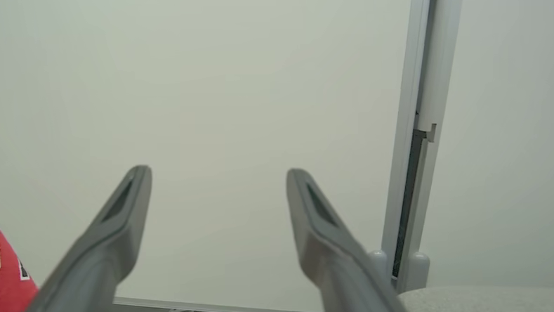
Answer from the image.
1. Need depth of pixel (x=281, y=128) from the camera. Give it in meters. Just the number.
0.658
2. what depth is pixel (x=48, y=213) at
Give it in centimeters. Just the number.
69.9
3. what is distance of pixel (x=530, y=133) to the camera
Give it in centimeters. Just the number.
66.5
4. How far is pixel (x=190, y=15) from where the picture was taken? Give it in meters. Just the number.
0.597
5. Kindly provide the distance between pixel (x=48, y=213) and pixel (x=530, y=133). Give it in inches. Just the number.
38.0
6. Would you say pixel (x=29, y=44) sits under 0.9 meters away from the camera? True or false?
True
